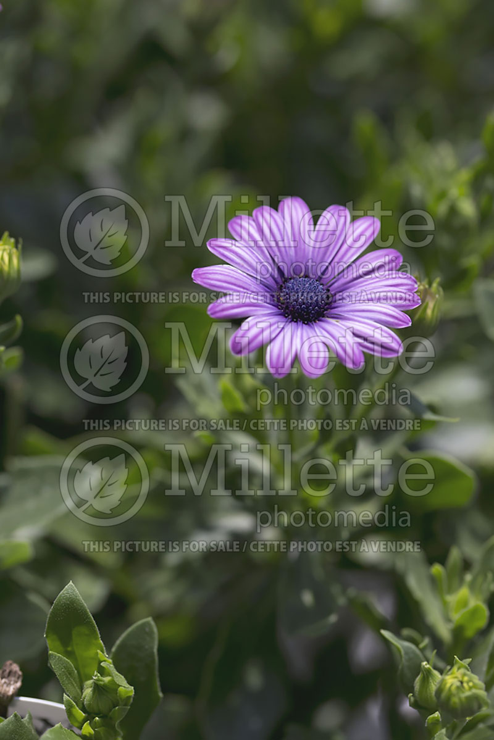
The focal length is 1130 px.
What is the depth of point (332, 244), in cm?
29.8
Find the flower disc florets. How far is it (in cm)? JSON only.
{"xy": [303, 299], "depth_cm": 29.3}
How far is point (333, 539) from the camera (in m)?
0.330
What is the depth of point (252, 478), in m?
0.326
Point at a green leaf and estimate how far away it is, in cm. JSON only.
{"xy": [74, 632], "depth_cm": 27.4}
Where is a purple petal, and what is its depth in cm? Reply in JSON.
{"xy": [378, 298], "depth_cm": 28.0}
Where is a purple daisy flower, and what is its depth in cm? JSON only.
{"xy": [309, 289], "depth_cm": 29.7}
